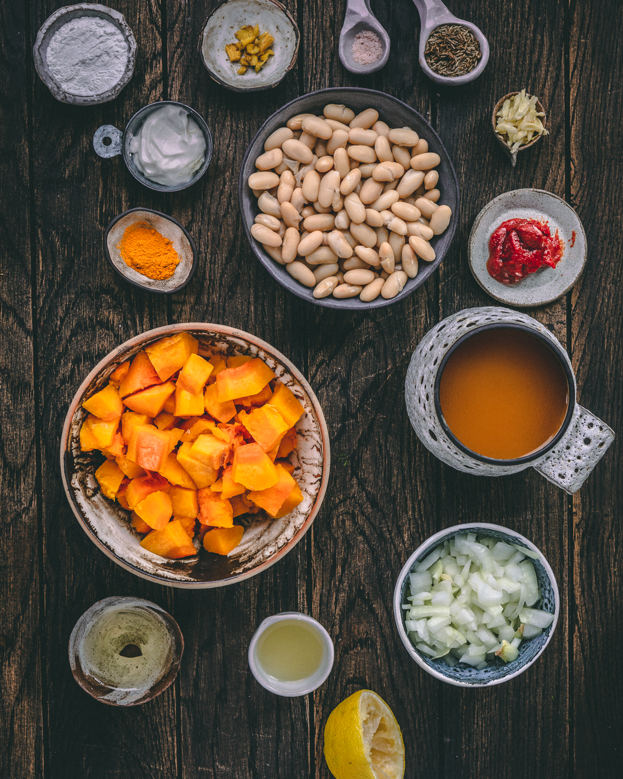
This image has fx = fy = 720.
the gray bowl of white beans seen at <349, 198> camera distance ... 46.5 centimetres
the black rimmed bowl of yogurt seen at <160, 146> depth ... 47.8 centimetres
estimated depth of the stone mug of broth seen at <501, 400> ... 43.8 centimetres
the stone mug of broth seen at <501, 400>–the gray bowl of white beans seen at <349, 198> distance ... 16.1 centimetres
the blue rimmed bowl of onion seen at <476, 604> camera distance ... 48.3 centimetres
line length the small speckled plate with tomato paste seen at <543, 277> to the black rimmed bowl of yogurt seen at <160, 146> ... 27.4 centimetres
